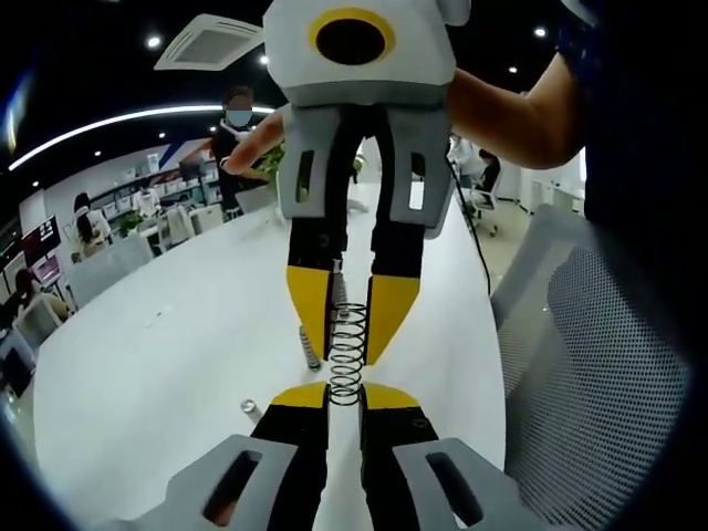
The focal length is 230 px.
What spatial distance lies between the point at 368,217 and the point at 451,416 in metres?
0.72

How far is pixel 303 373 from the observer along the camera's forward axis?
0.776ft

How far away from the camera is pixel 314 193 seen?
0.10m

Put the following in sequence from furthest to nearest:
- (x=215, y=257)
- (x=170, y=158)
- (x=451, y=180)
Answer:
(x=170, y=158) → (x=215, y=257) → (x=451, y=180)

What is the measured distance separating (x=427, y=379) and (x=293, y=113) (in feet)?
0.80

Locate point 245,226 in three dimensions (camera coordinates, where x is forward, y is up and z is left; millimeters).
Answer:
(975, 218, 476)

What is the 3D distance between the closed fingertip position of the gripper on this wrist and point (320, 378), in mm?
129

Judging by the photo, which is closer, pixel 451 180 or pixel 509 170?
pixel 451 180

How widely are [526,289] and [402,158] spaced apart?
27.6 centimetres

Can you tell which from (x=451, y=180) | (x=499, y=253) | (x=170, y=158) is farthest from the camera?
(x=170, y=158)

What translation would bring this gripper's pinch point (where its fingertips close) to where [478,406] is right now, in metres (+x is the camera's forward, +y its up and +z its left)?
(0.053, -0.064, -0.116)

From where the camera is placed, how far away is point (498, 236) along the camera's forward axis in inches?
102.07

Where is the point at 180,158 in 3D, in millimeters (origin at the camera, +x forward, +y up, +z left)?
(3441, 2368, 3461)

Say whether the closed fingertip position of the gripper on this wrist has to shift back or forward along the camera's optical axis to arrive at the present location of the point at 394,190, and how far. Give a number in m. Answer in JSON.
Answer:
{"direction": "back", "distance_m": 0.020}

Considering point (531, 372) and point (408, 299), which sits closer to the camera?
point (408, 299)

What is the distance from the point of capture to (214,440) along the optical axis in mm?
155

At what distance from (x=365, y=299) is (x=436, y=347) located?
0.14m

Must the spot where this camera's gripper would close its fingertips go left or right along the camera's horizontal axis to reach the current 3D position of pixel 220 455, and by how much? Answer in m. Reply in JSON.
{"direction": "left", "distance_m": 0.040}

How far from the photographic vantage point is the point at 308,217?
4.06 inches

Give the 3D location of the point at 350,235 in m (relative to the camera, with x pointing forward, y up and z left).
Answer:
(0.642, 0.108, 0.000)

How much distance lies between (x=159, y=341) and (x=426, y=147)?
0.45 meters

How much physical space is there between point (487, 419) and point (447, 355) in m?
0.09

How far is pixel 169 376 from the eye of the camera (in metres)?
0.23

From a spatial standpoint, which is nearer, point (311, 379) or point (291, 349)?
point (311, 379)

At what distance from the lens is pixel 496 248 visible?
7.472ft

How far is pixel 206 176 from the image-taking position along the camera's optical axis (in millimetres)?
3375

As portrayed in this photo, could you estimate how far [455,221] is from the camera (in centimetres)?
67.2
